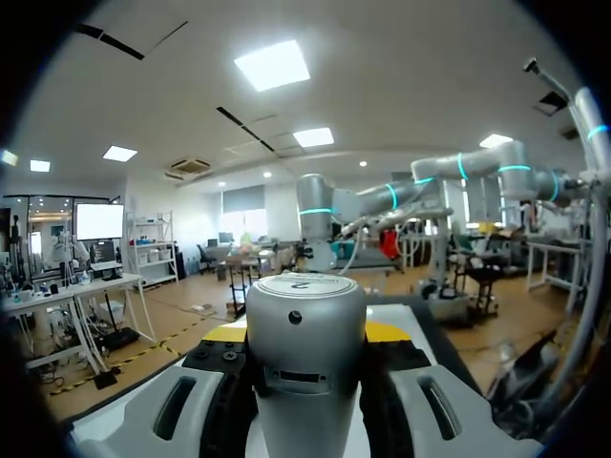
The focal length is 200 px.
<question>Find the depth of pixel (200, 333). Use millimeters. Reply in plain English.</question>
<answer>In this image, the depth of pixel (200, 333) is roughly 1849 millimeters.</answer>
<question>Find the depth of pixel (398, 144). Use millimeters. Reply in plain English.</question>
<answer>In this image, the depth of pixel (398, 144) is roughly 3391 millimeters.</answer>
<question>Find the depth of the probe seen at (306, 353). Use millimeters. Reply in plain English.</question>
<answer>In this image, the depth of the probe seen at (306, 353) is roughly 66 millimeters.</answer>
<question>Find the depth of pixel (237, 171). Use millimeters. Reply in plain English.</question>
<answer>In this image, the depth of pixel (237, 171) is roughly 4196 millimeters.</answer>
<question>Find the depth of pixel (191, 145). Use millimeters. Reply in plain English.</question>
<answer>In this image, the depth of pixel (191, 145) is roughly 2725 millimeters.</answer>
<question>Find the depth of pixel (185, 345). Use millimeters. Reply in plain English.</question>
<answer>In this image, the depth of pixel (185, 345) is roughly 1533 millimeters.</answer>
